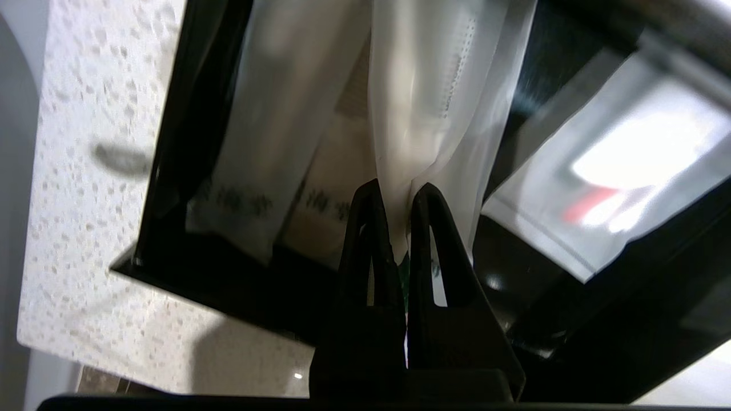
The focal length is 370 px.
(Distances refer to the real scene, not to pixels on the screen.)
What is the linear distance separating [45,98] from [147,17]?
5.7 cm

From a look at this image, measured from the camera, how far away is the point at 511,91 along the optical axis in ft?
0.45

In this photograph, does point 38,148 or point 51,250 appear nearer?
point 38,148

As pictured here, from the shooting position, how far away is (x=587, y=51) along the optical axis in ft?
0.42

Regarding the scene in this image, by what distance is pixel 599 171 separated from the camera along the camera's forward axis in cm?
15.1

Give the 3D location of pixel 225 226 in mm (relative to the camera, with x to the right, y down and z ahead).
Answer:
(-59, 7, 157)

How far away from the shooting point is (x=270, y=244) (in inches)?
6.34

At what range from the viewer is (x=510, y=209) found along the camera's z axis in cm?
16.2

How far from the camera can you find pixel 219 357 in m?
0.22

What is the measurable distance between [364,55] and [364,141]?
0.03 m

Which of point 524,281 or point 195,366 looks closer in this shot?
point 524,281

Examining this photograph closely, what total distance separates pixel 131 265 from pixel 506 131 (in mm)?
147

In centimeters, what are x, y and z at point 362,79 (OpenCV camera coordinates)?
(-0.1, -4.7, 13.4)

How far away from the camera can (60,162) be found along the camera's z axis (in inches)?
6.43

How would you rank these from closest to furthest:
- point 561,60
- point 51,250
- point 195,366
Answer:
point 561,60, point 51,250, point 195,366

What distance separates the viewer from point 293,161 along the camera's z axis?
0.15m

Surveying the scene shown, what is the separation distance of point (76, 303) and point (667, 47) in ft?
0.96

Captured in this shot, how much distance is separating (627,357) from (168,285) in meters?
0.19

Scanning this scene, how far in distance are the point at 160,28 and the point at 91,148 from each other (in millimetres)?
63

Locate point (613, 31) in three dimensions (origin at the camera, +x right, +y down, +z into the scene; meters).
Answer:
(0.085, -0.061, 0.125)

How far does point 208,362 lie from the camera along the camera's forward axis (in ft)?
0.73

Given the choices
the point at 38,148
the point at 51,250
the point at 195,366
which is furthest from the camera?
the point at 195,366

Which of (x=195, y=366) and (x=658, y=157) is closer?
(x=658, y=157)
